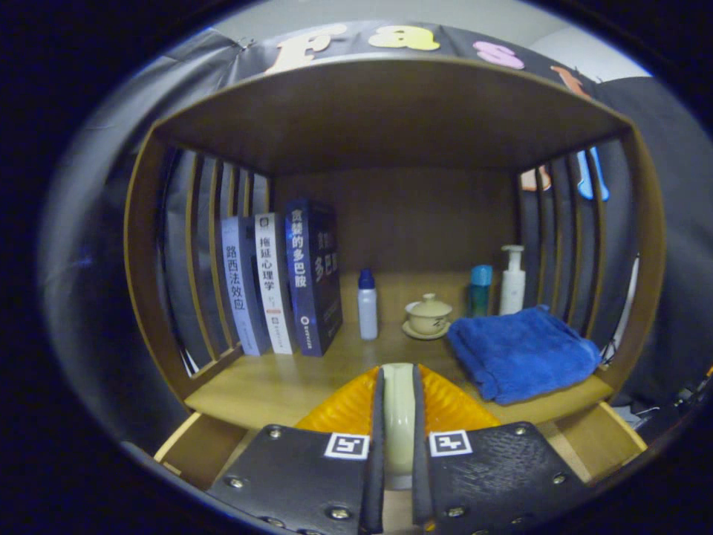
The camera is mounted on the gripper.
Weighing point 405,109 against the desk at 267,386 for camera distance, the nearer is point 405,109.
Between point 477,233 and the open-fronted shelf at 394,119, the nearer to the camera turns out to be the open-fronted shelf at 394,119.
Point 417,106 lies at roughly 21.8 cm from the camera.
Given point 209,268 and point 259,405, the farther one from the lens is point 209,268.
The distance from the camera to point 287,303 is 36.7 cm.
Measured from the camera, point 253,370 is 30.8 cm away.
